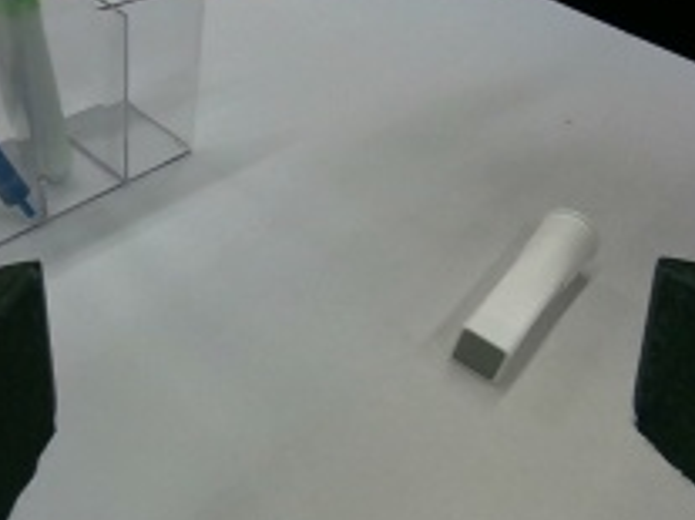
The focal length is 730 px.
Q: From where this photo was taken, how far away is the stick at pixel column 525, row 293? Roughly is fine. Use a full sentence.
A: The stick at pixel column 525, row 293 is at a depth of 0.28 metres.
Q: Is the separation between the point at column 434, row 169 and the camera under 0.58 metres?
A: yes
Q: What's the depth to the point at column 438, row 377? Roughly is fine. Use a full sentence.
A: The depth of the point at column 438, row 377 is 0.27 metres.
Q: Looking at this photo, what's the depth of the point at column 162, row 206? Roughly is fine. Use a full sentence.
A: The range from the camera to the point at column 162, row 206 is 0.31 metres.
